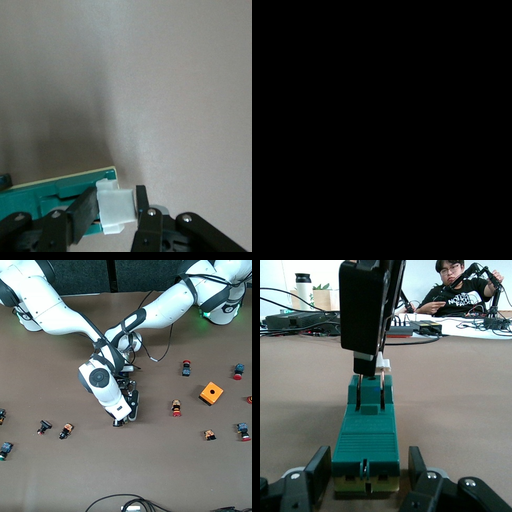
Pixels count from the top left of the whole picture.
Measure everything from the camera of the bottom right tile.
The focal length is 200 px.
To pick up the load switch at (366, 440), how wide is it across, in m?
Somewhere near 0.042 meters.
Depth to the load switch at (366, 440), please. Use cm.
Around 14.2 centimeters.
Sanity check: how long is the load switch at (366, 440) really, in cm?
Looks like 10.0 centimeters.
